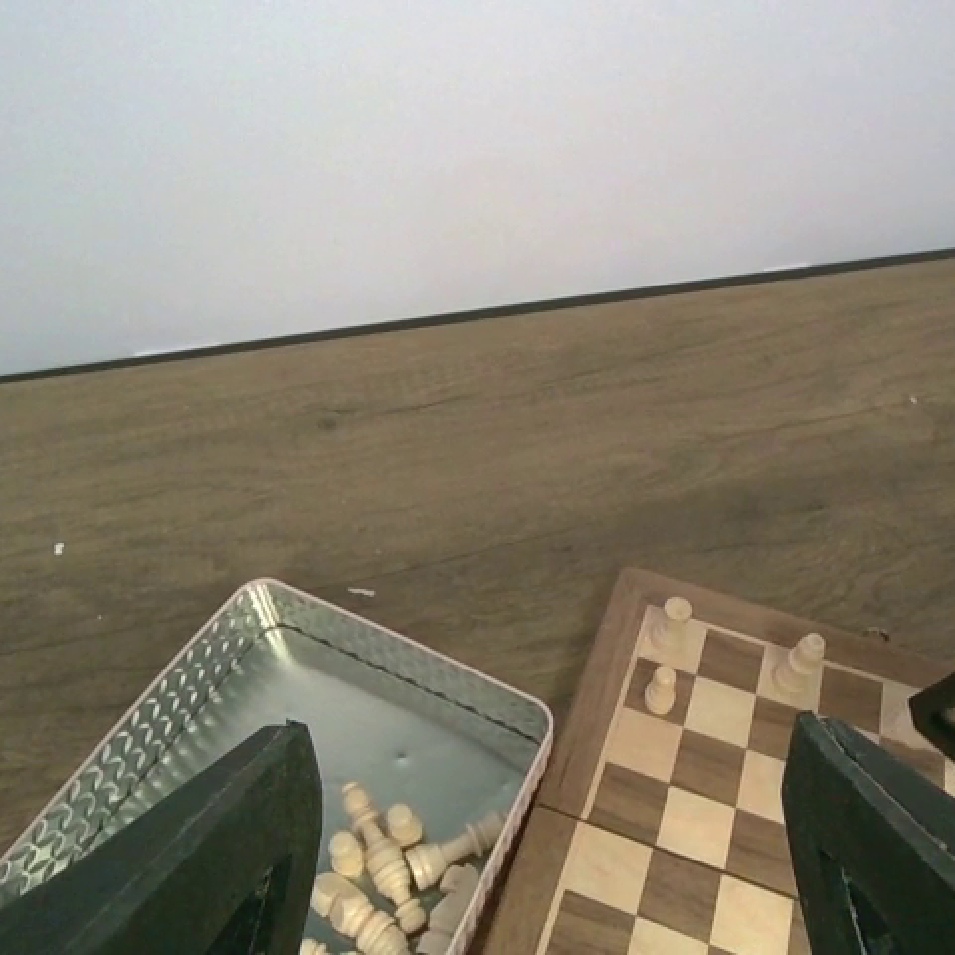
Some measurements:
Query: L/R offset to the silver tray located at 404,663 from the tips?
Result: My estimate is 7.3 centimeters to the left.
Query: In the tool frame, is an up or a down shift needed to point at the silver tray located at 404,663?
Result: It's down in the gripper's frame.
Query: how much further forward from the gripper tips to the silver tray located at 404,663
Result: The silver tray located at 404,663 is 24.4 centimeters ahead.
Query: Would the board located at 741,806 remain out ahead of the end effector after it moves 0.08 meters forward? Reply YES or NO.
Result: YES
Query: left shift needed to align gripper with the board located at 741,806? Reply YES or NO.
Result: NO
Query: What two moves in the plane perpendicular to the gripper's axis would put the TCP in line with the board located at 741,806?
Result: It's 8.6 centimeters to the right and 20.8 centimeters down.
